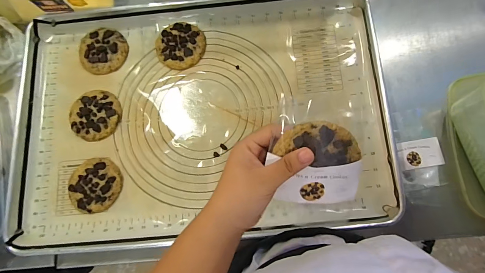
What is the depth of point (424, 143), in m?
0.489
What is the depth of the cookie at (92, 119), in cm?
49.1
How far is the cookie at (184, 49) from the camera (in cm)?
51.4
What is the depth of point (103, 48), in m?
0.507
